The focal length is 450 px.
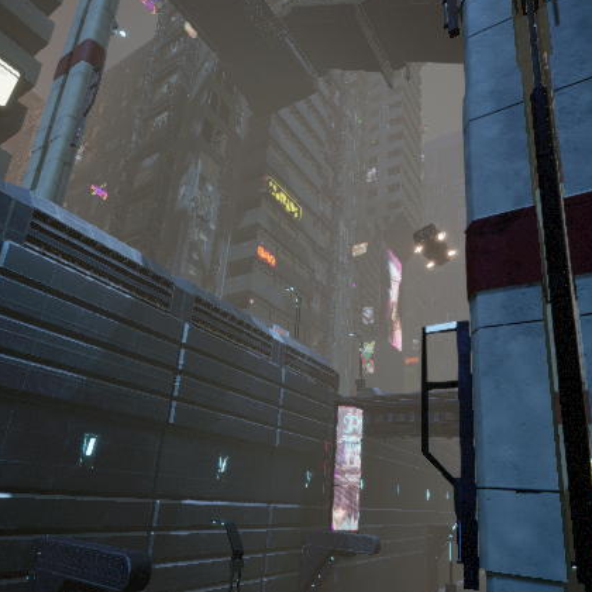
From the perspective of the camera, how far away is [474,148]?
22.9 ft

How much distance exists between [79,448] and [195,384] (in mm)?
4506

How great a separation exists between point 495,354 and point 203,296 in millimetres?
13872

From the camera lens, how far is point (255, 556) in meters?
16.7

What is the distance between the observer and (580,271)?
5.38m

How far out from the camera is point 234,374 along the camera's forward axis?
17.7 metres

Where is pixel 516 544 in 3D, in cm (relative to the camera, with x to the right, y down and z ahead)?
(243, 274, 456)

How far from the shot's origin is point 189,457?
1524 cm

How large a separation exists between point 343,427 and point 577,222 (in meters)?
20.5

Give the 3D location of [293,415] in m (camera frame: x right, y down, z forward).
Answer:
(-0.09, 5.63, 20.50)

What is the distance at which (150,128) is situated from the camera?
41.2 metres

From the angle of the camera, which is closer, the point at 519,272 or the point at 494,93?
the point at 519,272

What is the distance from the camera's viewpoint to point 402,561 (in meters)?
27.8

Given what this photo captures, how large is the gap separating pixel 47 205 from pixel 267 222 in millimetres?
25828

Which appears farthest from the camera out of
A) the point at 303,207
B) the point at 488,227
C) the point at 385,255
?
the point at 385,255

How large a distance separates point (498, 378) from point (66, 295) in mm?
11445

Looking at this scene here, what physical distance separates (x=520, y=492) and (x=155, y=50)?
153ft

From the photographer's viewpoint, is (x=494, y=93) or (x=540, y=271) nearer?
(x=540, y=271)

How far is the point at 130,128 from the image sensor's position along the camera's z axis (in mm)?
43037

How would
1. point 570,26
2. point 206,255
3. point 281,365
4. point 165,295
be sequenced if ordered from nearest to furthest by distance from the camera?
point 570,26 → point 165,295 → point 281,365 → point 206,255

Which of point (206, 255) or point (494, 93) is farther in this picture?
point (206, 255)

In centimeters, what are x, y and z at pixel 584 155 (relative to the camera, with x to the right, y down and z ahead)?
(373, -177, 599)

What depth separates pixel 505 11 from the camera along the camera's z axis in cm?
778
